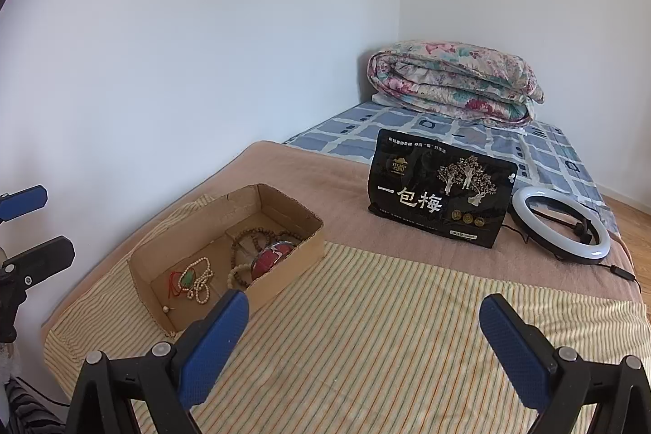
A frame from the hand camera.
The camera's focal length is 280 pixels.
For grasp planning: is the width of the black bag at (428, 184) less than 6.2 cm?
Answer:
Nope.
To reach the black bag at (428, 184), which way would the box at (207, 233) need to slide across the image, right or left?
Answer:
Right.
